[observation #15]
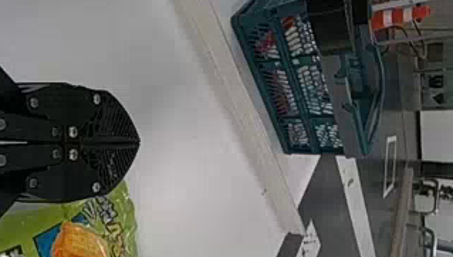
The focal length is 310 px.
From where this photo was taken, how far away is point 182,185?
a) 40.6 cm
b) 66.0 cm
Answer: a
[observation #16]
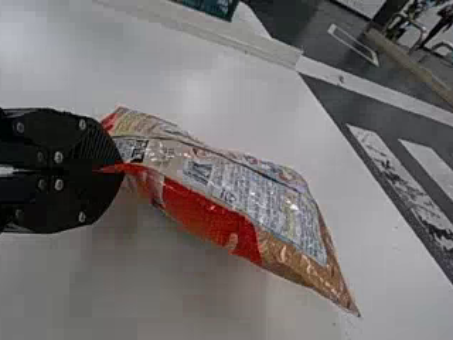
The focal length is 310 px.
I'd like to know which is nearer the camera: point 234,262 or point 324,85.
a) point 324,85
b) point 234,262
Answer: b
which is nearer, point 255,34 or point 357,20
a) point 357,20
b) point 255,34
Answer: b
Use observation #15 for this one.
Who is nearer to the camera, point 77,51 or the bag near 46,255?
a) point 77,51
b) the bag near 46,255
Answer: b
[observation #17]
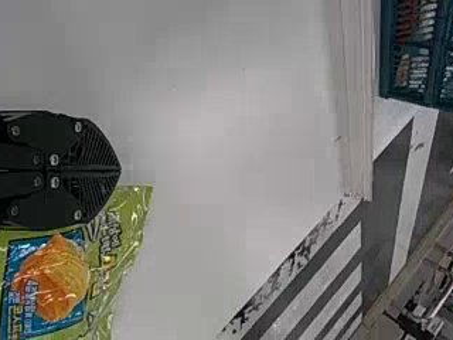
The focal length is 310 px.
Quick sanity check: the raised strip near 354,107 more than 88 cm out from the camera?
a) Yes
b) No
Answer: b
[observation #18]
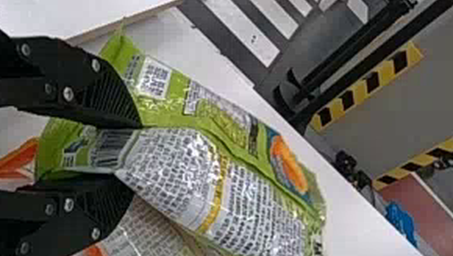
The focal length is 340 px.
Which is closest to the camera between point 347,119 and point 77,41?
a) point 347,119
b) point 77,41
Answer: b
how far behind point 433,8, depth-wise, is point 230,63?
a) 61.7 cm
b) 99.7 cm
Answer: b
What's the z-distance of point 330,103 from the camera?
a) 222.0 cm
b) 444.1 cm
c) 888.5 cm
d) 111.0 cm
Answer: a
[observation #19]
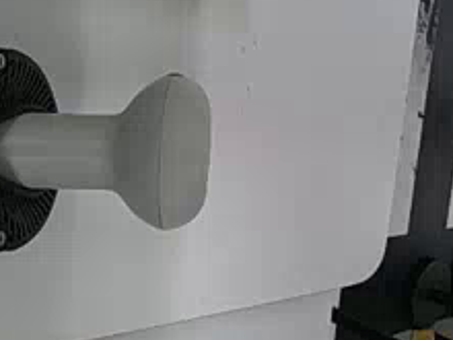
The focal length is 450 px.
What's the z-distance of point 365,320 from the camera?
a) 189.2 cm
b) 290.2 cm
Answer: a
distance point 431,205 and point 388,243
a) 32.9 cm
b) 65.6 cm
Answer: a
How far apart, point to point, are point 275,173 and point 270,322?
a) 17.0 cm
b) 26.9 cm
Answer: a
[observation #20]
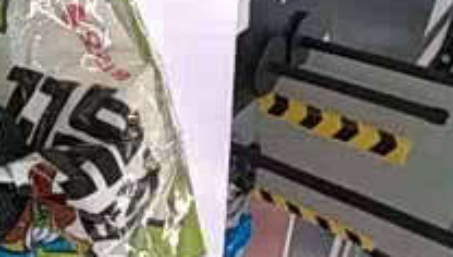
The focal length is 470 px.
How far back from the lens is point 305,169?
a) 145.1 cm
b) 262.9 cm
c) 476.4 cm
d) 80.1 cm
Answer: b
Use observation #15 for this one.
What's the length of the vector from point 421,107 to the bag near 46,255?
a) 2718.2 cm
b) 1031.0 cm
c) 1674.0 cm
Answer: b
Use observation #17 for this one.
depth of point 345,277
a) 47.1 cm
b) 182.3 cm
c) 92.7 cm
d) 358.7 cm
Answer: d
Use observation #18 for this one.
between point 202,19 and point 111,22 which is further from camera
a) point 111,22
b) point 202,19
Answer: b
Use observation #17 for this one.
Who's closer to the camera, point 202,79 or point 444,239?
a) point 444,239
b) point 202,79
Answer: b
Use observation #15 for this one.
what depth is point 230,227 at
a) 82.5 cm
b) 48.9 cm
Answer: b
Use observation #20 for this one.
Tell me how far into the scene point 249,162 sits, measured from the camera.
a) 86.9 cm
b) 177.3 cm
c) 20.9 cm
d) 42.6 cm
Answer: b
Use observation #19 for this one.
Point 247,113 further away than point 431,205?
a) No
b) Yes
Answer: a
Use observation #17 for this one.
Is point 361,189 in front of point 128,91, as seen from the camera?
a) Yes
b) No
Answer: b
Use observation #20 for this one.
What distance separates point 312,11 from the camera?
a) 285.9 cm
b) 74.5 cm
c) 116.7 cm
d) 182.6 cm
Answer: a
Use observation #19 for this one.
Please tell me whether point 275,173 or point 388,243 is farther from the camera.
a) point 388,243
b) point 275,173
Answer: a
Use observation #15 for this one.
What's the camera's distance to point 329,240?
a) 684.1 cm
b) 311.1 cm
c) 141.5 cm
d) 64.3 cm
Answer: b
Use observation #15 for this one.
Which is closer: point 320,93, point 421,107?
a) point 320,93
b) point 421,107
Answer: a
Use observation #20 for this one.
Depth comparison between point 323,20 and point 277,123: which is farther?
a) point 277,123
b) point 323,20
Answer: b
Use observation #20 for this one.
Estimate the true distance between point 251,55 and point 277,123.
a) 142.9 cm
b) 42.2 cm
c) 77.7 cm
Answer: b
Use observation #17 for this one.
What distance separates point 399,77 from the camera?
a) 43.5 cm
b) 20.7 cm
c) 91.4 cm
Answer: a
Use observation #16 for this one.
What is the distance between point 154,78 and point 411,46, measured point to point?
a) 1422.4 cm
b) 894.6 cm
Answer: b
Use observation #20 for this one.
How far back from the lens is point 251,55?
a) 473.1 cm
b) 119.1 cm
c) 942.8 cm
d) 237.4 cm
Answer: d
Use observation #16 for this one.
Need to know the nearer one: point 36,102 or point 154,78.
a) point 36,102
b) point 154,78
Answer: a
